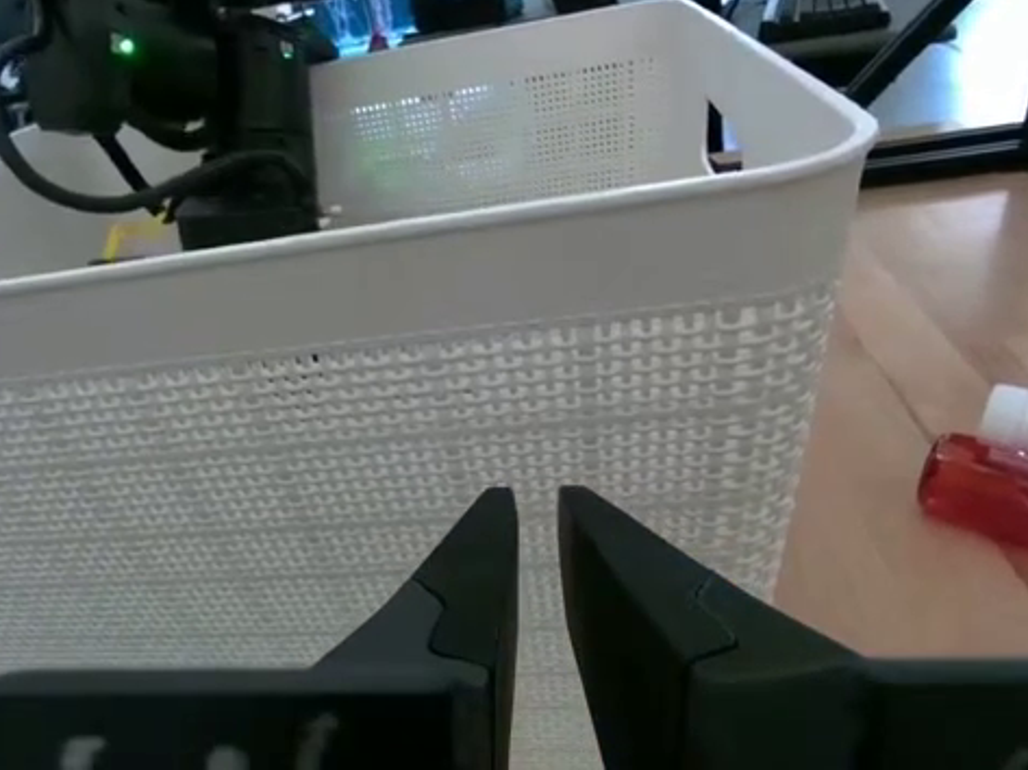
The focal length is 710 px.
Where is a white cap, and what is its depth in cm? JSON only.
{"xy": [1016, 403], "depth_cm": 31.7}
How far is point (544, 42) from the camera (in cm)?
35.6
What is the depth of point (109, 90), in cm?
28.8
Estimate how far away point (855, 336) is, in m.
0.447
